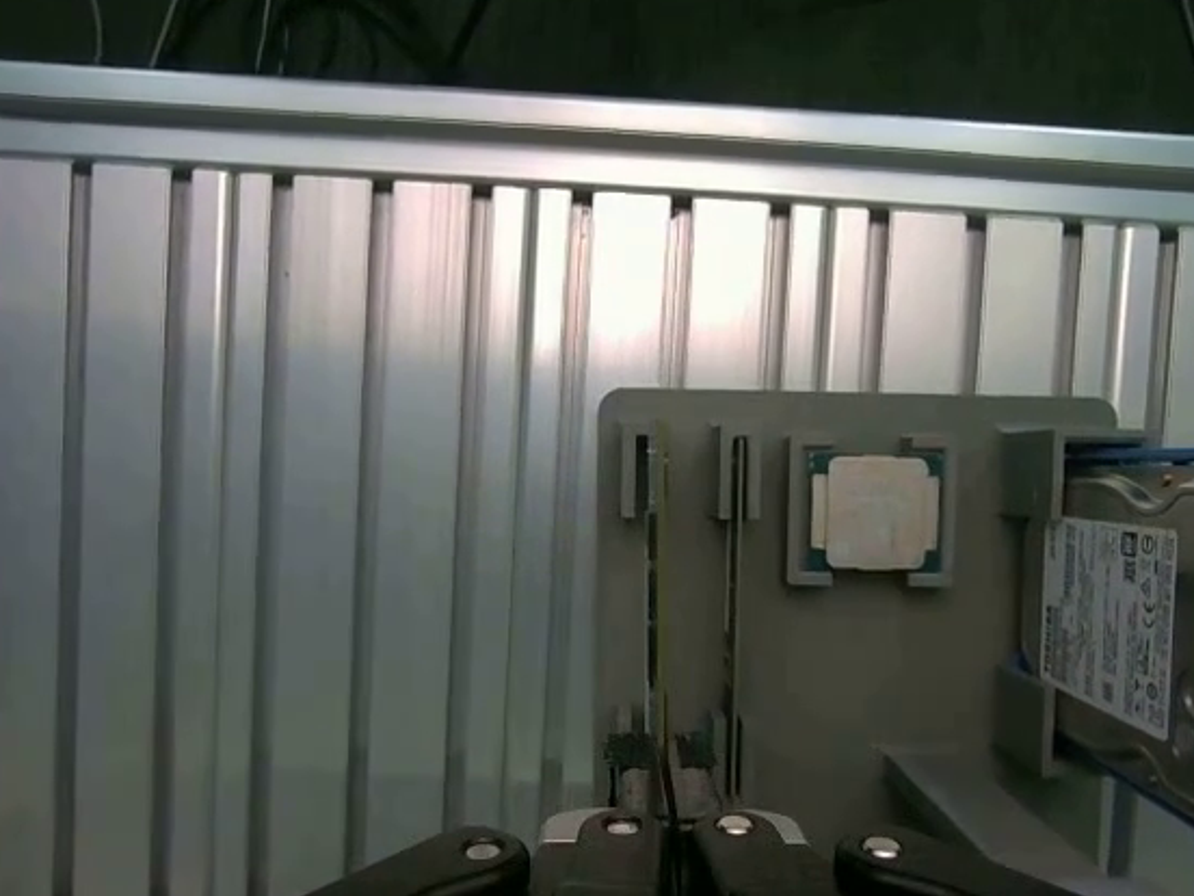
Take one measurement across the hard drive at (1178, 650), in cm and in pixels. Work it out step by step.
True size ~ 9.8 cm
Edges: (1178, 468), (1178, 810)
Apparent size = 810 - 468 = 342 px
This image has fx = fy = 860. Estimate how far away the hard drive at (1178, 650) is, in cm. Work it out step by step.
Distance = focal length * true size / apparent size = 860 * 9.8 / 342 = 24.6 cm
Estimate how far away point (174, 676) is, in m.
0.343
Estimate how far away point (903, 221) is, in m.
0.341
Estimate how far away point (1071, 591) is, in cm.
29.3
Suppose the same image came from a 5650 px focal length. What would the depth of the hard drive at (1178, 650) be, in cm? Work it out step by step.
Distance = focal length * true size / apparent size = 5650 * 9.8 / 342 = 161.9 cm
